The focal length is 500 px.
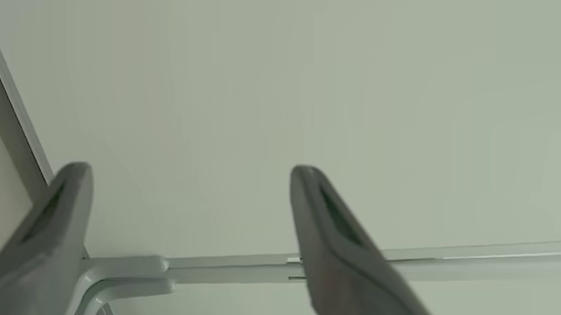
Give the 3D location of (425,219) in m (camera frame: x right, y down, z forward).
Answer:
(0.232, 0.102, 0.872)

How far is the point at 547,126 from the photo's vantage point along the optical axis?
2.513ft

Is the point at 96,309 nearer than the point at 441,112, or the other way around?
the point at 441,112

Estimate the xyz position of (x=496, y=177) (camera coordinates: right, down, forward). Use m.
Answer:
(0.320, 0.030, 0.822)

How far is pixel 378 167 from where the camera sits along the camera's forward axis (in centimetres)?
80.6

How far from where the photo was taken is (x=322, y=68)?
70.2 centimetres

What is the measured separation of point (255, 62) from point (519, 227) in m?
0.519

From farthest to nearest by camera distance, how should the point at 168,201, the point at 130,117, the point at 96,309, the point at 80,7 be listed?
the point at 96,309, the point at 168,201, the point at 130,117, the point at 80,7

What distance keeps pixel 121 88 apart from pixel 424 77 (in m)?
0.424

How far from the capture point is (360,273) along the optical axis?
0.260 feet

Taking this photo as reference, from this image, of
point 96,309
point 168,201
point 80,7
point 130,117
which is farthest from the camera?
point 96,309

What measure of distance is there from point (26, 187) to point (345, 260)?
88.6 centimetres

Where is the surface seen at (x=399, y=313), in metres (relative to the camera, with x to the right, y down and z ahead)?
(0.016, 0.022, 0.074)

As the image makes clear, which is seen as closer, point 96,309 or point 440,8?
point 440,8

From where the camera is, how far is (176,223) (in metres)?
0.867

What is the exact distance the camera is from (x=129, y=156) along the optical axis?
776 mm

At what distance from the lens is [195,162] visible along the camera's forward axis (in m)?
0.789

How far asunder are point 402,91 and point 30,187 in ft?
2.142

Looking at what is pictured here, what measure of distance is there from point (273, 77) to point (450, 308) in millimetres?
576

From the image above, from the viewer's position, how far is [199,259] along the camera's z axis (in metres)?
0.922

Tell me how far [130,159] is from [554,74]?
0.608 meters

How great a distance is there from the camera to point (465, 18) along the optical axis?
2.185 feet

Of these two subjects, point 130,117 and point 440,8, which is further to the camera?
point 130,117
